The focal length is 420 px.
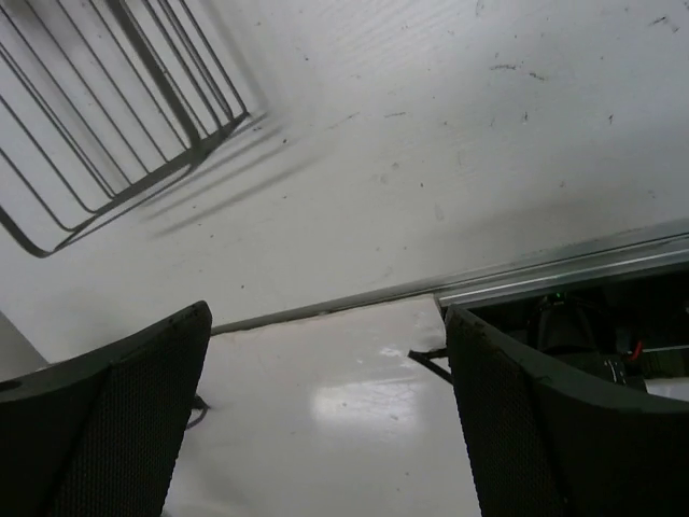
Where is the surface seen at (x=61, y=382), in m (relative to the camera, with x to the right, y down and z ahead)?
(-0.052, 0.022, 0.077)

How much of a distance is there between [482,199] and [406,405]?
0.863 ft

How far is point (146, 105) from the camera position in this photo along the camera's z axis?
1.287 feet

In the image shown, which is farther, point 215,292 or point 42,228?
point 42,228

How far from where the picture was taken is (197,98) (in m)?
0.37

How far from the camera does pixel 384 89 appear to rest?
1.019 ft

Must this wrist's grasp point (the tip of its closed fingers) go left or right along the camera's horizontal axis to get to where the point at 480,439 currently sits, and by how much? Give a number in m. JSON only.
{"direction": "right", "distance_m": 0.042}

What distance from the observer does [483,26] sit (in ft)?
0.88

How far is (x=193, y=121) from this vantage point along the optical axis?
1.259 ft

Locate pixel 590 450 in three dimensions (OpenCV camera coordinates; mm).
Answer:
(36, 27, 61)

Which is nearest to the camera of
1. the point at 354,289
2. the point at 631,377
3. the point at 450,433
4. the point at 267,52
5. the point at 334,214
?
the point at 631,377

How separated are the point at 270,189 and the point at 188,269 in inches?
6.76

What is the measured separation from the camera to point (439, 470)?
1.708 ft

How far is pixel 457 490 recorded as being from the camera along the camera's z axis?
21.01 inches

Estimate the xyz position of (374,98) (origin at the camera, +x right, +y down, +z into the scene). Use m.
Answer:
(0.022, -0.125, 0.317)

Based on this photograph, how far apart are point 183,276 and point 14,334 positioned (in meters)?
0.56

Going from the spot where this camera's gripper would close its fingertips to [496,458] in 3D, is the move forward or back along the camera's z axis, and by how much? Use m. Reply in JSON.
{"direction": "back", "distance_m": 0.051}

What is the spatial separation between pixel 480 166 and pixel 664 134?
11.3cm

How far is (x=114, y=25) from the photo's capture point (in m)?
0.36

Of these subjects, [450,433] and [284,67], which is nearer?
[284,67]

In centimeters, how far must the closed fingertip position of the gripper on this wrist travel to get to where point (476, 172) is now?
21.8

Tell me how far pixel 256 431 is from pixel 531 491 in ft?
2.02

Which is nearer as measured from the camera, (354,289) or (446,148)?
(446,148)

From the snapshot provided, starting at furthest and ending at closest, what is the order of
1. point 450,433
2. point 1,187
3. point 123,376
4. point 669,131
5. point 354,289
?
point 1,187, point 450,433, point 354,289, point 669,131, point 123,376

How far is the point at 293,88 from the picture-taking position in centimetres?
33.5

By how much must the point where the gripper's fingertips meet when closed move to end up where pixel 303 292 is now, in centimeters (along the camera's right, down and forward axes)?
(-3.8, 1.3, 30.0)

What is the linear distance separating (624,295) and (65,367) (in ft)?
1.18
